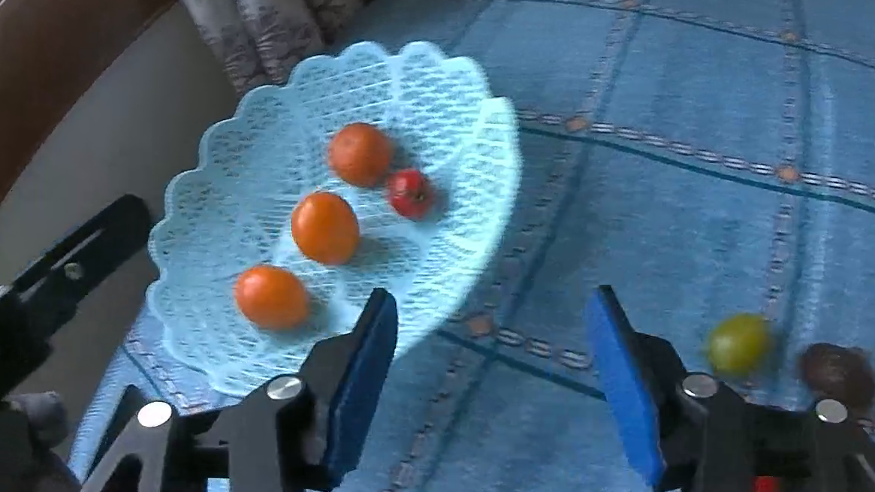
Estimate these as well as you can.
<question>Suppose we store range-from-camera for the small red fruit at (411, 193) and the dark brown fruit at (837, 373). Which gets the maximum of the two ranges, the small red fruit at (411, 193) or the dark brown fruit at (837, 373)?
[a] the small red fruit
[b] the dark brown fruit</question>
<answer>a</answer>
<question>Which horizontal direction in the camera image points from the dark brown fruit at (837, 373) toward the small red fruit at (411, 193): right or left?
[a] left
[b] right</question>
<answer>a</answer>
<question>If you were moving the light blue lattice basket at (227, 150) instead, would you move it right or left, as the camera sees it, to put it dead centre?
[a] right
[b] left</question>
<answer>a</answer>
<question>Claim one: the small red fruit at (411, 193) sits left of the dark brown fruit at (837, 373). Claim two: the small red fruit at (411, 193) sits right of the dark brown fruit at (837, 373). Which claim is false, the first claim or the second claim?
[a] the second claim
[b] the first claim</question>
<answer>a</answer>
<question>Sweeping your eyes across from the right edge, would the light blue lattice basket at (227, 150) be seen after or before the midpoint?
[a] after
[b] before</question>
<answer>a</answer>
